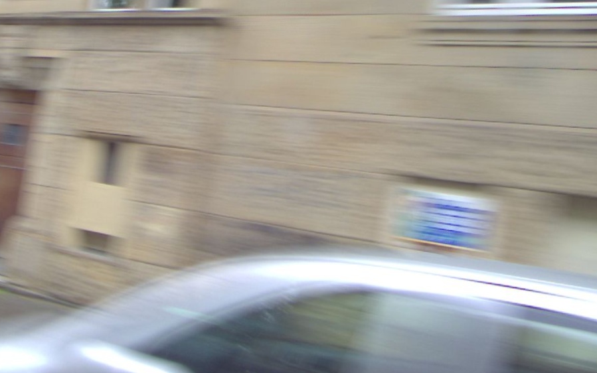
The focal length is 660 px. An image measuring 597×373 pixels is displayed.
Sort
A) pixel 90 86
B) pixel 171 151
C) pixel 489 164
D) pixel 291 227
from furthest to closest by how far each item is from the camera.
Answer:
pixel 90 86
pixel 171 151
pixel 291 227
pixel 489 164

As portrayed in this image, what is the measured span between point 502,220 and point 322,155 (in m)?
1.68

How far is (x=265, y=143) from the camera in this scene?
6726 mm

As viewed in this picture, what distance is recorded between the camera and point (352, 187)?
6.38 meters

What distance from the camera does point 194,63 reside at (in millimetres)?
6985

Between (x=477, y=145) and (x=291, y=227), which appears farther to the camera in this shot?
(x=291, y=227)

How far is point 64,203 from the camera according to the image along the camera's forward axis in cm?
738

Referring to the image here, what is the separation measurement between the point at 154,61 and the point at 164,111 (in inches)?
22.8

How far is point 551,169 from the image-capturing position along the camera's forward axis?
5851mm

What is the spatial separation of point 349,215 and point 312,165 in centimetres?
59

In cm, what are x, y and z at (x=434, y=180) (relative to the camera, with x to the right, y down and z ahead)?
(118, -5, 618)

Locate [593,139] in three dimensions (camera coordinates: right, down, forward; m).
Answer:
(2.29, -0.35, 5.76)

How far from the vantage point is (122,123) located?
723 cm

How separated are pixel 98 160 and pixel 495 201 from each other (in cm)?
421

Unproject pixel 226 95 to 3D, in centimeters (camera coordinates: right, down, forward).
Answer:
(-77, -94, 700)

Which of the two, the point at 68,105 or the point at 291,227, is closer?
the point at 291,227

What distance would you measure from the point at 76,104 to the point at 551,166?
16.3ft

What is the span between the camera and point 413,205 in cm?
623

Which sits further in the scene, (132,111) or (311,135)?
(132,111)

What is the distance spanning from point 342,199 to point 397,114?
0.90m

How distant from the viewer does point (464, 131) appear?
6.10 meters

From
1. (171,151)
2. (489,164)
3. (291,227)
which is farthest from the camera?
(171,151)

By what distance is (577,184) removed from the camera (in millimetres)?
5753
